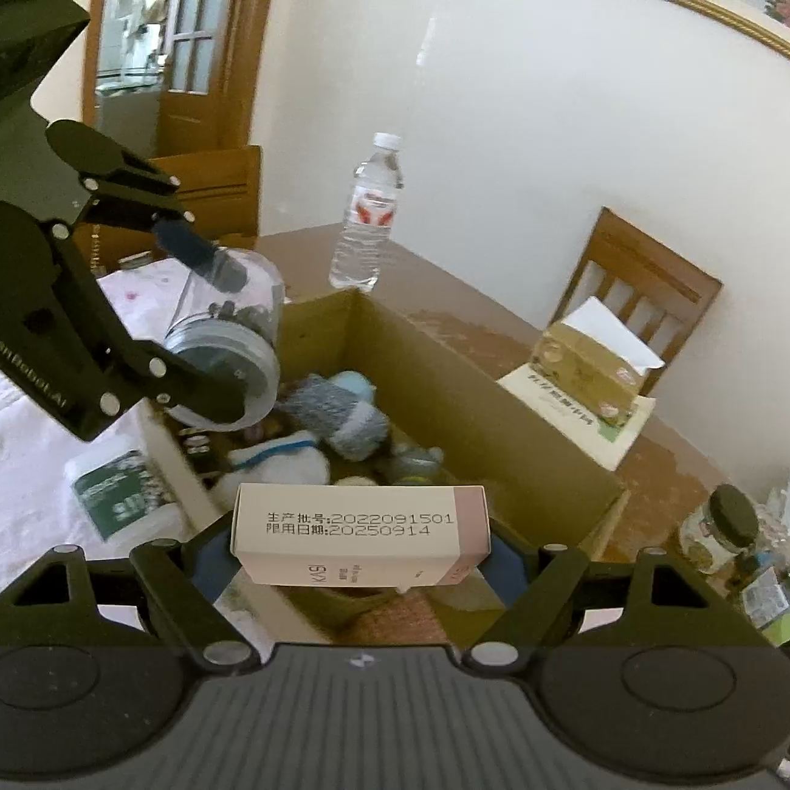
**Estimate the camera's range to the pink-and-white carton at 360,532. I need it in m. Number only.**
0.117

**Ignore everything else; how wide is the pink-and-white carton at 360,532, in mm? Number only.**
29

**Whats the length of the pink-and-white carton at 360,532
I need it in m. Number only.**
0.070

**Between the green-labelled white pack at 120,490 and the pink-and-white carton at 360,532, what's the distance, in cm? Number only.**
22.1

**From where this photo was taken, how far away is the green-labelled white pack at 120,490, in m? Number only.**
0.268

